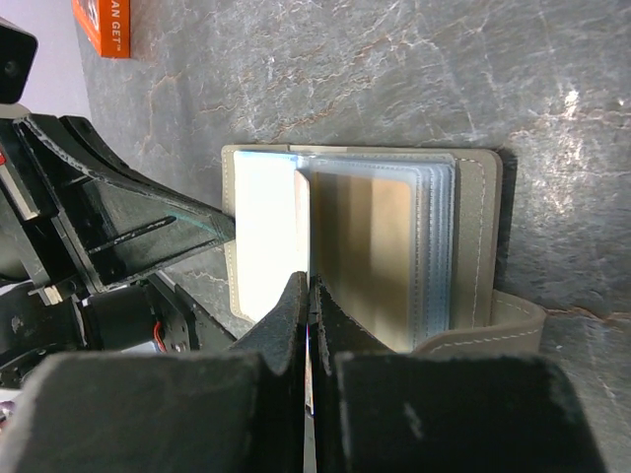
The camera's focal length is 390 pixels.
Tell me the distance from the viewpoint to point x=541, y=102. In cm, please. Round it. 10 centimetres.
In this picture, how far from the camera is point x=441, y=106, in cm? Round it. 12 centimetres.
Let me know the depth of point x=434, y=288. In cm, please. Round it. 12 centimetres.
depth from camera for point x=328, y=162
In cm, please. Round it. 15 centimetres.
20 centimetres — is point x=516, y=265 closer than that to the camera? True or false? True.
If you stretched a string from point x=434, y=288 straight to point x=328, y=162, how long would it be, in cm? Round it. 6 centimetres.
